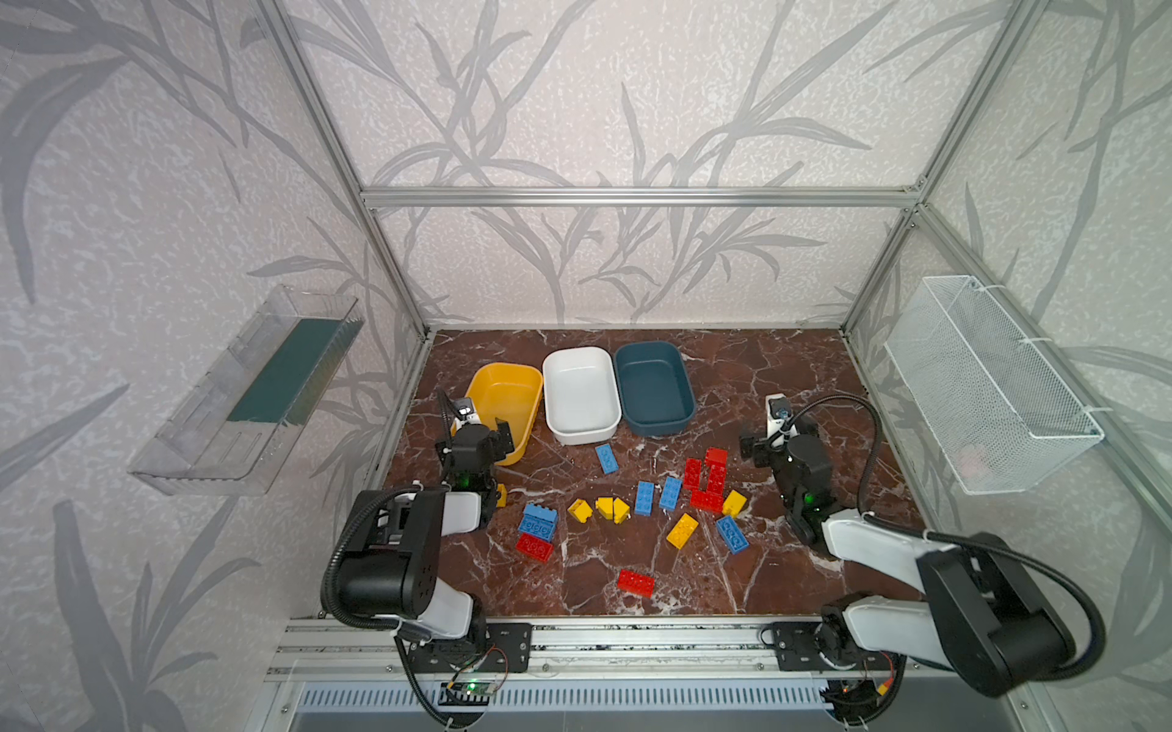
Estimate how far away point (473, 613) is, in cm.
65.8
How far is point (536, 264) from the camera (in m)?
1.121
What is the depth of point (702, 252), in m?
1.105
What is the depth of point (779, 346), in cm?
119.0
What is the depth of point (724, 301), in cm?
122.1
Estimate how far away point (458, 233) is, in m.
1.048
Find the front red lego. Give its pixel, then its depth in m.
(628, 581), 0.805 m
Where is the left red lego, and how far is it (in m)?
(538, 548), 0.838 m
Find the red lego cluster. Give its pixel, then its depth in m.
(710, 499), 0.902 m
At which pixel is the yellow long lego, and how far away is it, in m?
(685, 526), 0.870 m
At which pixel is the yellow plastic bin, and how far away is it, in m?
(505, 392), 1.105 m
